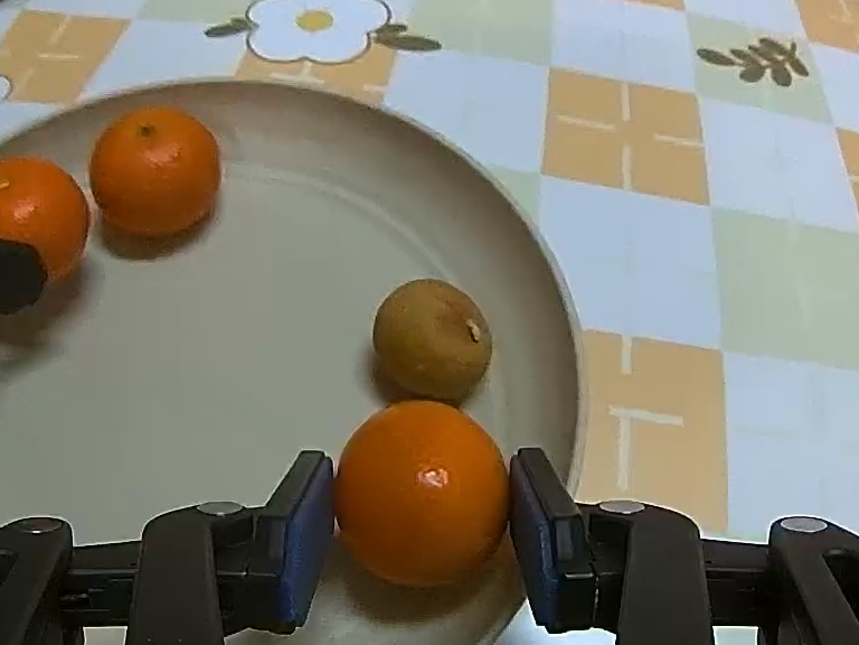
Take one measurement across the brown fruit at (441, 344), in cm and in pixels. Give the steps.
Physical size ≈ 2.9 cm
Edge pixels: (377, 312), (487, 367)
Size in the image = √((487 − 377)² + (367 − 312)²) = 123 px
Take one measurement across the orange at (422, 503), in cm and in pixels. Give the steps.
Physical size ≈ 3.2 cm
Edge pixels: (422, 400), (422, 585)
Size in the image = 585 − 400 = 185 px
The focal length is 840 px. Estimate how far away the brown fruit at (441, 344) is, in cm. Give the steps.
Distance = focal length × physical size / size in the image = 840 × 2.9 / 123 = 19.8 cm
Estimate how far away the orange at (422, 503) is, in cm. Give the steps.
Distance = focal length × physical size / size in the image = 840 × 3.2 / 185 = 14.5 cm
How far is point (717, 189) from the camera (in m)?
0.260
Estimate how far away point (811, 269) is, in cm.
24.0
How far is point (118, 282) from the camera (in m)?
0.225
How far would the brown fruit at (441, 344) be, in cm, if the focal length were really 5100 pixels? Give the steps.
Distance = focal length × physical size / size in the image = 5100 × 2.9 / 123 = 120.2 cm
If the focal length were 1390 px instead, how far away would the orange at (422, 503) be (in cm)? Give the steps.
Distance = focal length × physical size / size in the image = 1390 × 3.2 / 185 = 24.0 cm
